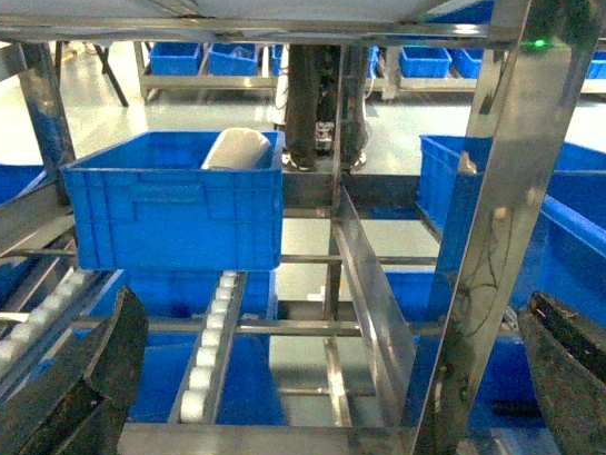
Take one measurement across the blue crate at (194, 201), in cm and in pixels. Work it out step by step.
True size ≈ 31.0 cm
Edge pixels: (71, 201), (281, 201)
Apparent size = 281 - 71 = 210 px
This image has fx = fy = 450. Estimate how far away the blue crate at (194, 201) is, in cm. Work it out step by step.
Distance from the camera = focal length * true size / apparent size = 450 * 31.0 / 210 = 66.4 cm
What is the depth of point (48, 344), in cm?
56.9
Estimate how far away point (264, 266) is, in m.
0.700
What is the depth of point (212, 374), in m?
0.497
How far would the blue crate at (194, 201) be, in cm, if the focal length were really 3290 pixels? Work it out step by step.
Distance from the camera = focal length * true size / apparent size = 3290 * 31.0 / 210 = 485.7 cm
